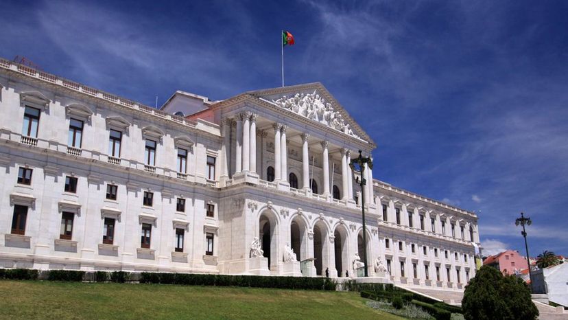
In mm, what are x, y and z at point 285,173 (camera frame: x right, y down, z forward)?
(171, 1332, 55469)

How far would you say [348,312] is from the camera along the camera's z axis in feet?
109

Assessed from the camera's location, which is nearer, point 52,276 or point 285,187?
point 52,276

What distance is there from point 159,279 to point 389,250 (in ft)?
157

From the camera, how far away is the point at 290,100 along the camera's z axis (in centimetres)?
5769

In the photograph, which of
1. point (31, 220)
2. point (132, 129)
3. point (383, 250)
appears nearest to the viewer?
point (31, 220)

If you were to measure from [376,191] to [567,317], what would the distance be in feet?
117

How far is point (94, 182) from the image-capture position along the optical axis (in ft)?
142

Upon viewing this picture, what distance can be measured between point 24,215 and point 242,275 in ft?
51.6

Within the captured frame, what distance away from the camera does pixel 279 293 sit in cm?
3753

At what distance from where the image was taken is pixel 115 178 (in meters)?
44.8

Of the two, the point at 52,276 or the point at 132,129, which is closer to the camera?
the point at 52,276

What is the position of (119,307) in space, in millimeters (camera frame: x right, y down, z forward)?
(-7385, 6645, 25047)

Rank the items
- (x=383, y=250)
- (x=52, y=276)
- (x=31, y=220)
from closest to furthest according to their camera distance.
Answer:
(x=52, y=276)
(x=31, y=220)
(x=383, y=250)

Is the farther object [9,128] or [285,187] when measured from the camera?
[285,187]

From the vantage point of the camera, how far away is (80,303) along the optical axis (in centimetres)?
2472

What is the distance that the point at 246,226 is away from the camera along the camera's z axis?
49469 millimetres

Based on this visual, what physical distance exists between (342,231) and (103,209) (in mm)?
27767

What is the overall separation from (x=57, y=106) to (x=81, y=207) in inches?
309

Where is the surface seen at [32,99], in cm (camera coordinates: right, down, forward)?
(-1837, -444, 4072)

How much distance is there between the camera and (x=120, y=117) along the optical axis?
46.2 m

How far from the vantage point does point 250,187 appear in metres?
50.6

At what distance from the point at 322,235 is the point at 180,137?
61.7ft
